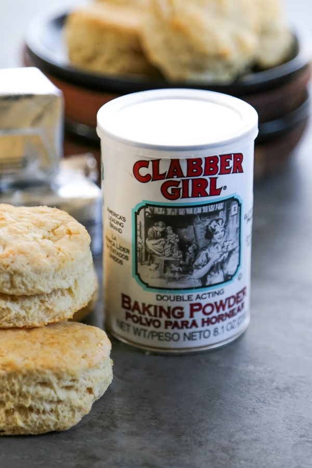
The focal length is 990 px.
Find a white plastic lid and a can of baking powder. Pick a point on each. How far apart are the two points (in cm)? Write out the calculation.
White plastic lid: at (178, 120), depth ≈ 42.3 cm
Can of baking powder: at (176, 218), depth ≈ 40.9 cm
Offset across the image ≈ 4.2 cm
Depth offset = 42.3 − 40.9 = 1.4 cm
Total distance = √(offset across the image² + depth offset²) = √(4.2² + 1.4²) = 4.4 cm
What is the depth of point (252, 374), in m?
0.430
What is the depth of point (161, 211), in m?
0.409
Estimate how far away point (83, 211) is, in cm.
49.9
